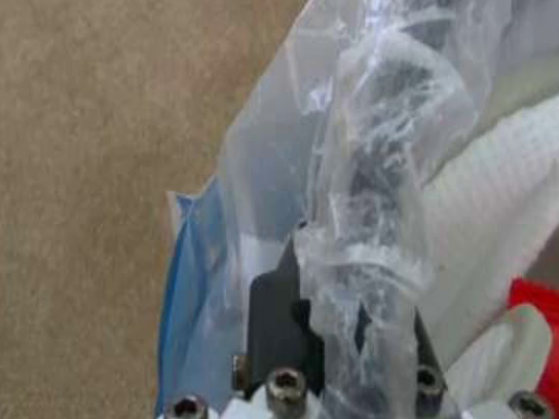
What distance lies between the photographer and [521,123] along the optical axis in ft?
0.50

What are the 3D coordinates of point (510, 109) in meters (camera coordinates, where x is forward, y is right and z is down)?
(0.153, 0.069, -0.022)

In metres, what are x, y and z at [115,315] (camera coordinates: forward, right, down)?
(0.448, -0.149, 0.073)

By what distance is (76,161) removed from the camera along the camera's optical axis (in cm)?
50.4

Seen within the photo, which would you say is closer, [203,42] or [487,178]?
[487,178]

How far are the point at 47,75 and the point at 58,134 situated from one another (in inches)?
2.38

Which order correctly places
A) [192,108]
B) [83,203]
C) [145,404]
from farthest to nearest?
[192,108], [83,203], [145,404]

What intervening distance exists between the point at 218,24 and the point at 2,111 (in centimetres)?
27.5

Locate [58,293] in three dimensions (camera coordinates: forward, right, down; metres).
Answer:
(0.440, -0.197, 0.057)

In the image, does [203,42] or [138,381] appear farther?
[203,42]

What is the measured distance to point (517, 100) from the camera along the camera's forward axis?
6.02 inches

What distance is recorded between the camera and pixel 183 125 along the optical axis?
56.9 centimetres

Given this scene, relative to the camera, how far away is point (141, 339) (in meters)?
0.45

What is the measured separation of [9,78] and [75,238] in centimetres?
15.9

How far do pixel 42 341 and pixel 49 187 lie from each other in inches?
4.79

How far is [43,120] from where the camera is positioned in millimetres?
513

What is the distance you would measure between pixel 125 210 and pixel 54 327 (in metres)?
0.11

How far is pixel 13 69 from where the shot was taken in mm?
528

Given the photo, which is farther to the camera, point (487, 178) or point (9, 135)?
point (9, 135)

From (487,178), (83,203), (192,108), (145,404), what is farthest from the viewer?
(192,108)

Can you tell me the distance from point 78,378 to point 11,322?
6.7 centimetres

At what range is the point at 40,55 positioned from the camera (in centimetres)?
54.7

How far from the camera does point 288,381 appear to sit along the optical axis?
0.327 feet
